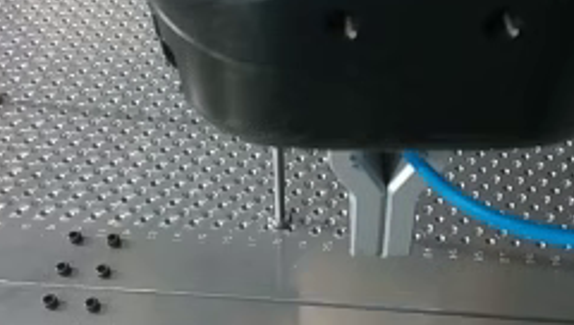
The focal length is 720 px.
Looking at the surface at <25, 111> and the surface at <249, 319>, the camera sits closer to the surface at <249, 319>.
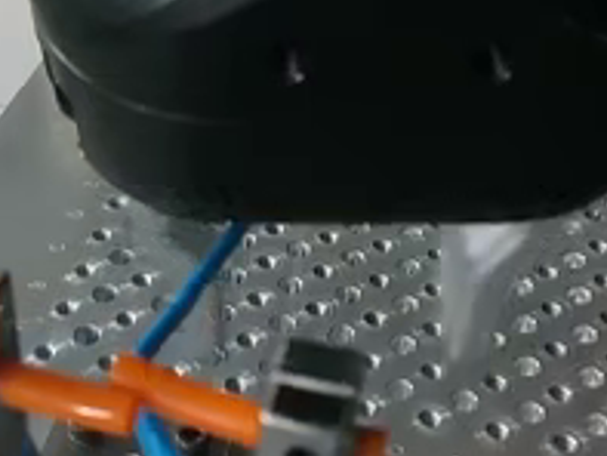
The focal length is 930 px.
Looking at the surface at <559, 309> and the surface at <565, 445>, the camera sits closer to the surface at <565, 445>.
